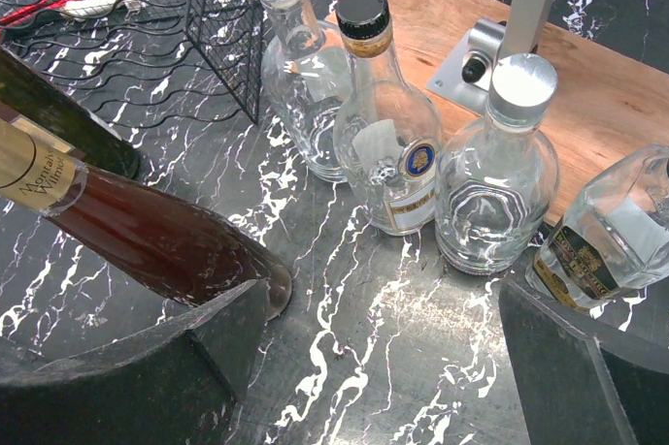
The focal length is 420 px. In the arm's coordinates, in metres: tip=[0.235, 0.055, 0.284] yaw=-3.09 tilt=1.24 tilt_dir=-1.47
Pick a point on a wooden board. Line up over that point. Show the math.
Wooden board: pixel (622, 108)
Spot straight below the gripper: (418, 353)
Gap right in the image ≈ 0.232 m
Gap up in the image ≈ 0.251 m
Image right, in the arm's axes = (cos(yaw), sin(yaw)) = (cos(-3.09), sin(-3.09)) = (-0.999, -0.052)
Image up, in the arm's axes = (-sin(yaw), cos(yaw)) = (0.052, -0.999)
Move = gap right · image right + gap up · image up = 0.232 · (-0.999, -0.052) + 0.251 · (0.052, -0.999) = (-0.219, -0.263) m
New position = tip + move = (0.235, 0.055) + (-0.219, -0.263) = (0.016, -0.208) m
Distance to move = √((-0.219)² + (-0.263)²) = 0.342 m
Lined up to begin with (within 0.02 m)? 0.342 ≥ 0.02, so no
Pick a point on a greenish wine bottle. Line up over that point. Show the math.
Greenish wine bottle: pixel (16, 95)
Spot straight below the gripper: (418, 353)
Gap right in the image ≈ -0.334 m
Gap up in the image ≈ 0.207 m
Image right, in the arm's axes = (cos(yaw), sin(yaw)) = (cos(-3.09), sin(-3.09)) = (-0.999, -0.052)
Image up, in the arm's axes = (-sin(yaw), cos(yaw)) = (0.052, -0.999)
Move = gap right · image right + gap up · image up = -0.334 · (-0.999, -0.052) + 0.207 · (0.052, -0.999) = (0.344, -0.189) m
New position = tip + move = (0.235, 0.055) + (0.344, -0.189) = (0.579, -0.134) m
Distance to move = √(0.344² + (-0.189)²) = 0.393 m
Lined up to begin with (within 0.02 m)? 0.393 ≥ 0.02, so no
